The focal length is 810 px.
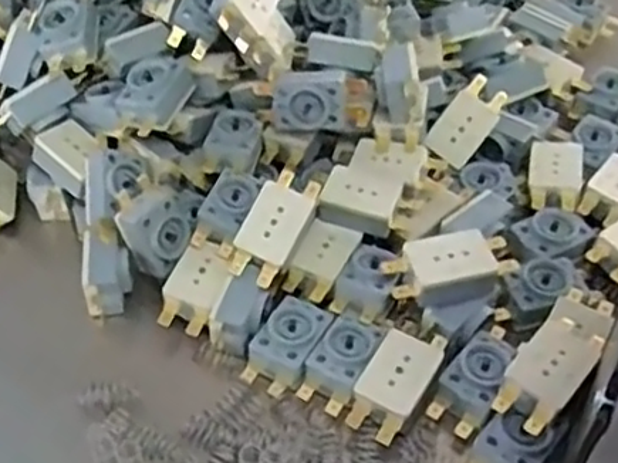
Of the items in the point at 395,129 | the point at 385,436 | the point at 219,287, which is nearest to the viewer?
the point at 385,436

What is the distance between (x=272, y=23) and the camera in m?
0.43

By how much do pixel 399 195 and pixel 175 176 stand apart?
0.12 meters

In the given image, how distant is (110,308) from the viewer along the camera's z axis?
395 millimetres

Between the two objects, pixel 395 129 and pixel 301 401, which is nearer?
pixel 301 401

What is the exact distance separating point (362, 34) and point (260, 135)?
83mm

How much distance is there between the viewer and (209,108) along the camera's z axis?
17.72 inches

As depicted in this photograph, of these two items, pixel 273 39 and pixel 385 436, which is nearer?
pixel 385 436

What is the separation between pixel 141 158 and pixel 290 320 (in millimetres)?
120

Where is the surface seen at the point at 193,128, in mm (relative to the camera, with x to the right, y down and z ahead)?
(-63, -56, 441)

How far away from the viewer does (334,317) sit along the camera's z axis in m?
0.38

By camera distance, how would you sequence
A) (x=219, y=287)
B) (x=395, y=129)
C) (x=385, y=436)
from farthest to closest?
(x=395, y=129), (x=219, y=287), (x=385, y=436)

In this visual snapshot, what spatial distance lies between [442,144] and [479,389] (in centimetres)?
15.2

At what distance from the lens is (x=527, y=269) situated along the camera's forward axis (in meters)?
0.40

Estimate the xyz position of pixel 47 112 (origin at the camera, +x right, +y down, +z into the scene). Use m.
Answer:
(-0.141, -0.064, 0.429)

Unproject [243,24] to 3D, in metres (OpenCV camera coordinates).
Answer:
(-0.034, -0.107, 0.416)

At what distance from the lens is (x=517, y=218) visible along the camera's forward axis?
0.43 meters

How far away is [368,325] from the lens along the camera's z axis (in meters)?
0.38

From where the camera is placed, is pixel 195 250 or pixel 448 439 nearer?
pixel 448 439

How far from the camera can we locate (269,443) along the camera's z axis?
0.34m

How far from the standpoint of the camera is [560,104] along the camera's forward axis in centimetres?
50.4

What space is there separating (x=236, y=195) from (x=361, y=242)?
0.224 feet

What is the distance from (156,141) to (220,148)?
0.115ft
